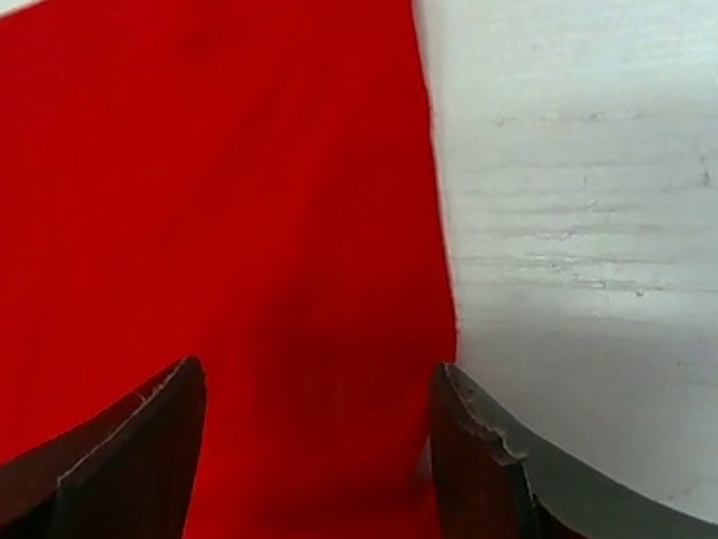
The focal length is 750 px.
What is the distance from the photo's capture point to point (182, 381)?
0.425 ft

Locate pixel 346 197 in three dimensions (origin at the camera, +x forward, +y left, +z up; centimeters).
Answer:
(16.8, 0.3, 1.6)

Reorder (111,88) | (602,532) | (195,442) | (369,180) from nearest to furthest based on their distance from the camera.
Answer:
(602,532), (195,442), (369,180), (111,88)

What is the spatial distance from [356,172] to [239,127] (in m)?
0.033

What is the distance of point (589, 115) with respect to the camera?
0.149 m

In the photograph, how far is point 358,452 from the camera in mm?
168

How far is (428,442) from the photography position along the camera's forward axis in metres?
0.161

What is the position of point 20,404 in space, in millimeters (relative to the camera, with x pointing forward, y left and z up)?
(210, 97, -39)

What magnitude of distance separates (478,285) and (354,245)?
2.9 centimetres

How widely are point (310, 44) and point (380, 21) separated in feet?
0.058

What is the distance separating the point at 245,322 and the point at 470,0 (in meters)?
0.088

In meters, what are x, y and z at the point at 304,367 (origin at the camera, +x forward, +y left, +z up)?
(0.173, 0.013, -0.023)

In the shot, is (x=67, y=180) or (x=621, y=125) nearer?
(x=621, y=125)

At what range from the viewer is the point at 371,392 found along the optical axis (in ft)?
0.547

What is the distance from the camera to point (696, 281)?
0.141 m

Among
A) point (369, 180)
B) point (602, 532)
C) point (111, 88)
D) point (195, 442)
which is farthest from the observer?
point (111, 88)

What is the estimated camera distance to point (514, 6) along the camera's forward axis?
0.510 feet

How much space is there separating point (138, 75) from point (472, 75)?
0.288ft

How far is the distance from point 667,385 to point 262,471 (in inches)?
3.66

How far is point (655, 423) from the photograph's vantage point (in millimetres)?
144

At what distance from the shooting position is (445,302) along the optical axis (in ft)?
0.526

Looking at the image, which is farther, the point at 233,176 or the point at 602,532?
the point at 233,176
